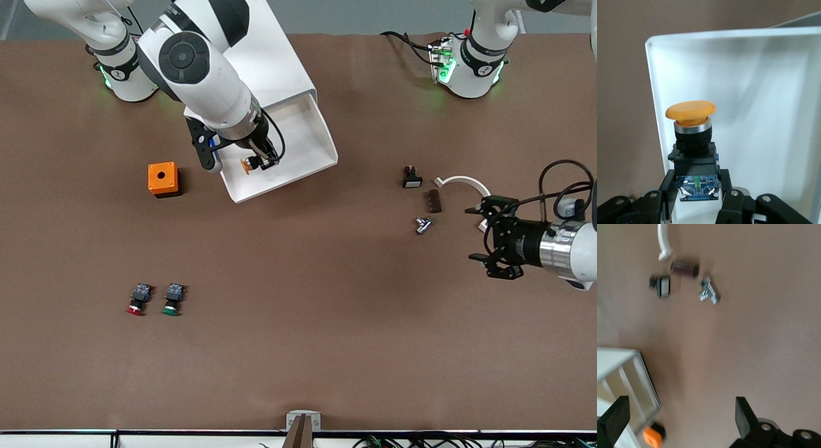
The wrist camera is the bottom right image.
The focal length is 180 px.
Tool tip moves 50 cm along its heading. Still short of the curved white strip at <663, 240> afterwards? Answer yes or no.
no
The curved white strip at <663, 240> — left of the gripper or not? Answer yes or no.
yes
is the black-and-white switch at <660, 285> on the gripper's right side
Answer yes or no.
no
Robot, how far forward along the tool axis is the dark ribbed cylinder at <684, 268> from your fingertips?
25.3 cm
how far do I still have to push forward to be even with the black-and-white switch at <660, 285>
29.9 cm
